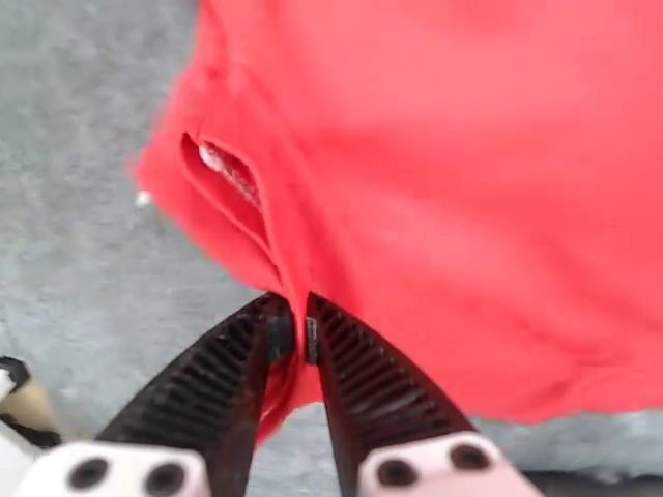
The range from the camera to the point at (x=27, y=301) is 192 mm.
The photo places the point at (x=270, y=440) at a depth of 221 mm.
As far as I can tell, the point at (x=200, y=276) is 179 mm from the camera.
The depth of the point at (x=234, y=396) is 93 mm.
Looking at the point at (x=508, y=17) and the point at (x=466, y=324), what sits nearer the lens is the point at (x=508, y=17).
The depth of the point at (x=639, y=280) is 149 mm.
